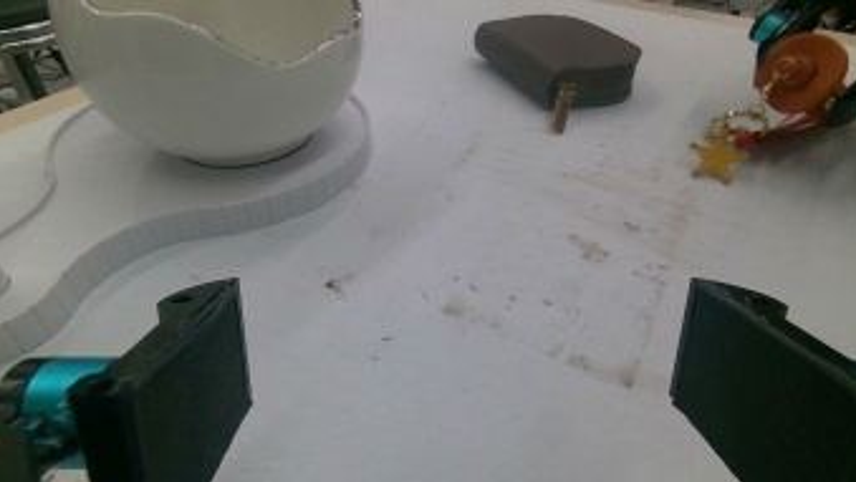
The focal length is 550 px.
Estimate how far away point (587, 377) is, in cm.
19.5
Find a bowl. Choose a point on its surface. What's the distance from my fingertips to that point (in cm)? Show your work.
Where the fingertips would meet: at (458, 339), depth: about 11.4 cm
Bowl: at (220, 76), depth: about 21.5 cm
Forward = object depth - fingertip depth = 21.5 - 11.4 = 10.1 cm
Right of the fingertips: about -8.5 cm
Down from the fingertips: about -9.7 cm
Distance = sqrt(forward^2 + right^2 + down^2) = sqrt(10.1^2 + (-8.5)^2 + (-9.7)^2) = 16.4 cm
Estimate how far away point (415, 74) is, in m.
0.409
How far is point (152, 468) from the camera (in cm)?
7.0
